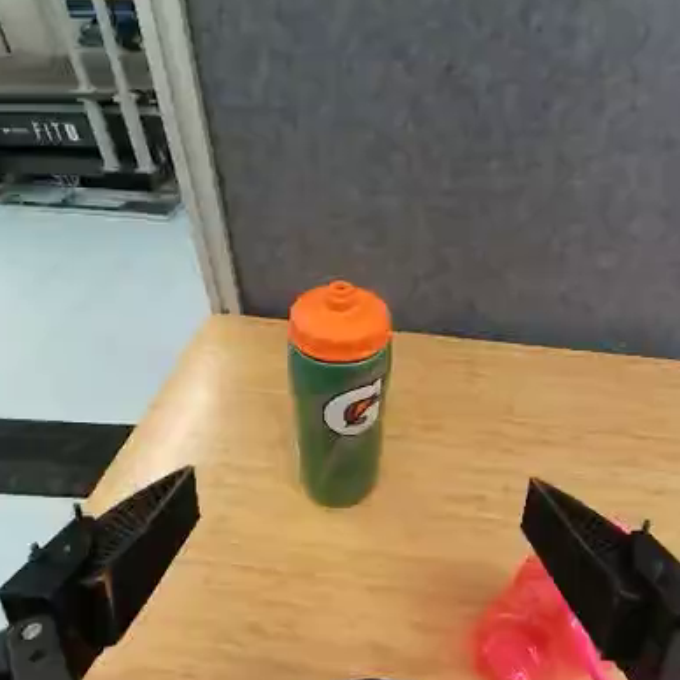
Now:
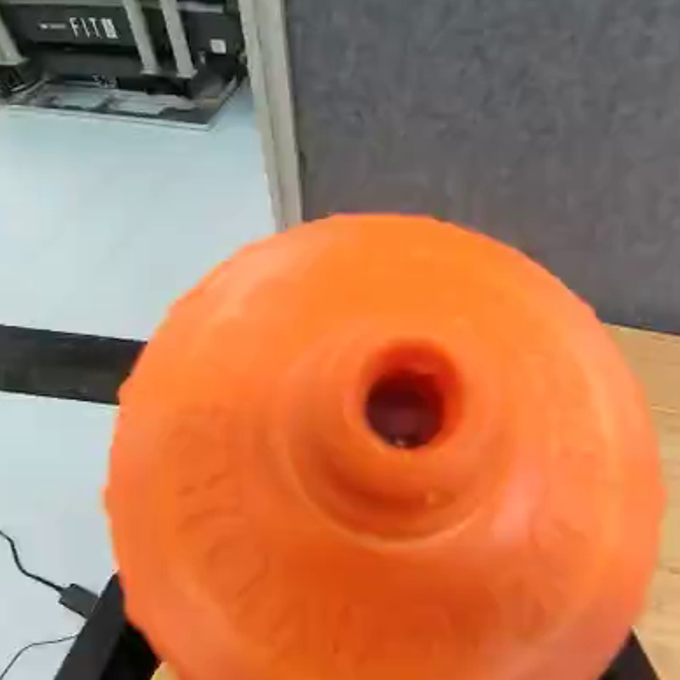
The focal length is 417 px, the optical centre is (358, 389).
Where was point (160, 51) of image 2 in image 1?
[121, 151]
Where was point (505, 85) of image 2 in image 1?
[432, 87]
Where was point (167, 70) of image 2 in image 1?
[128, 168]
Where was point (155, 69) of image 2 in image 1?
[116, 167]
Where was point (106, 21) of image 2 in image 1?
[68, 126]
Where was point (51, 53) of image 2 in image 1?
[14, 155]
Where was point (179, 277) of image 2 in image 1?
[128, 355]
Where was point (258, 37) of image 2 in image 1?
[163, 50]
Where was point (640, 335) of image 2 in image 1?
[614, 358]
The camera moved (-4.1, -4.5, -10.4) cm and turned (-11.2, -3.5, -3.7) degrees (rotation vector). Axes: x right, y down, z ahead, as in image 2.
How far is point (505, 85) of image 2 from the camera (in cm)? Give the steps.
Match in image 1: (432, 87)
Lens distortion: small
Corrected for the turn = (432, 87) rotated by (11.2, 3.5, 3.7) degrees = (502, -59)
Disparity in y = -59 − 85 = -144 px
Pixels from centre = -59 − 389 = -448 px
Depth = (focal length × move down − pixels from centre × move ahead) ÷ disparity = (417 × (-4.5) − (-448) × (-10.4)) ÷ (-144) = (-1876.5 − 4659.2) ÷ (-144) = -6535.7 ÷ (-144) = 45.4 cm
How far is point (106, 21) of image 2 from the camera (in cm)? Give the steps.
Match in image 1: (68, 126)
Lens distortion: too large to triangulate
Depth ≈ 206.7 cm
